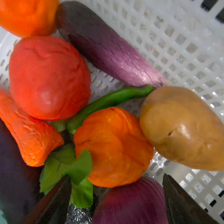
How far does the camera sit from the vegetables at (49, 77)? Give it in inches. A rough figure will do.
4 in

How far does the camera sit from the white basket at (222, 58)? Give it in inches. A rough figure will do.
3 in

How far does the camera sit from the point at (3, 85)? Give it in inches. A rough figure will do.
7 in

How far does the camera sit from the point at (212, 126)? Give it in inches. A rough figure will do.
3 in

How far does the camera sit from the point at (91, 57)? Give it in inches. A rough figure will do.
5 in

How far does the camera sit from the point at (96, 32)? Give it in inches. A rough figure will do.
5 in

